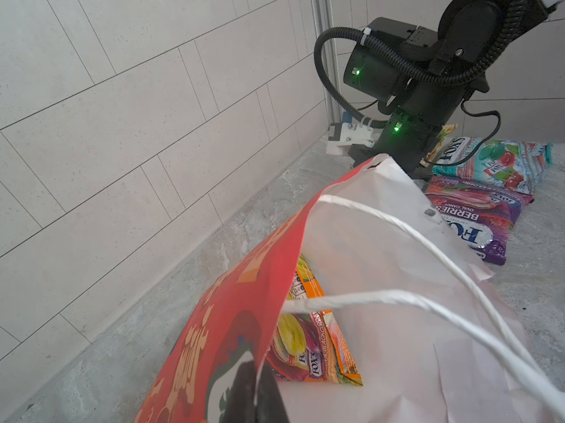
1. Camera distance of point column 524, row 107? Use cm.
63.5 centimetres
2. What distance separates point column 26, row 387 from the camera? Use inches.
16.1 inches
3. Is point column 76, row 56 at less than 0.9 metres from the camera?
Yes
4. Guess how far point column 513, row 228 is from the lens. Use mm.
443 millimetres
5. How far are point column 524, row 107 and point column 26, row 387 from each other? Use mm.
1043 millimetres
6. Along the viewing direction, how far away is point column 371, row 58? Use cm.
33.8 centimetres
